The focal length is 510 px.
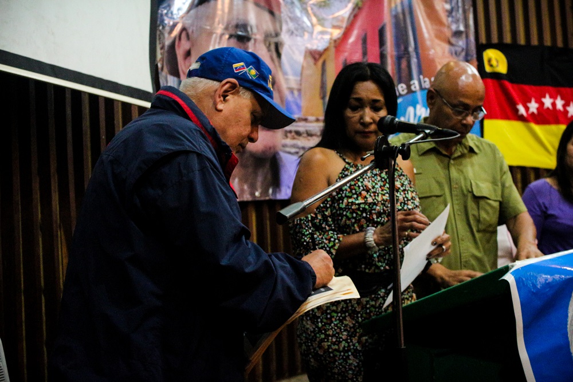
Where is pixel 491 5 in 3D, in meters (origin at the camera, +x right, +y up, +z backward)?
(1.68, 1.52, -4.18)

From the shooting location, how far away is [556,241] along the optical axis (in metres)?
2.59

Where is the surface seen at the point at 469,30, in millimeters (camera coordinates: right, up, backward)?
(1398, 1225, -3898)

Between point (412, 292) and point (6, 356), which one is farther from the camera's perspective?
point (6, 356)

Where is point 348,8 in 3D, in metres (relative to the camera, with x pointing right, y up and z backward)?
(0.42, 1.22, -3.42)

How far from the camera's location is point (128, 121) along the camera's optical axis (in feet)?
9.58

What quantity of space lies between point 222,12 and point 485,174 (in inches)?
68.1

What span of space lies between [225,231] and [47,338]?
6.45ft

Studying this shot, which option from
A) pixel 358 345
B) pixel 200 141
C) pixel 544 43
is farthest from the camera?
pixel 544 43

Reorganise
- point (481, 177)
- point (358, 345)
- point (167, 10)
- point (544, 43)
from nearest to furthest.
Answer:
point (358, 345), point (481, 177), point (167, 10), point (544, 43)

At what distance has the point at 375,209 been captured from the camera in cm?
176

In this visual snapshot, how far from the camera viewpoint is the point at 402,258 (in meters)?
1.82

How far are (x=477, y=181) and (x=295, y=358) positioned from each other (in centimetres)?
173

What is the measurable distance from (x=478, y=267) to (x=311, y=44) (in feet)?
5.94

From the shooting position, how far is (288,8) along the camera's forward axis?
322cm

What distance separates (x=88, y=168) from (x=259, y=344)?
1.90 m

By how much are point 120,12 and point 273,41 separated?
49.8 inches

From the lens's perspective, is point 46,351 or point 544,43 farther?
point 544,43

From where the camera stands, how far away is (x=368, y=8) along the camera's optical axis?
11.5 ft

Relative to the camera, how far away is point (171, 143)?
1.01m

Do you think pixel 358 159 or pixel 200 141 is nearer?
pixel 200 141

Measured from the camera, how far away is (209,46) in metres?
2.94

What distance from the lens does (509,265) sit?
1.24 m
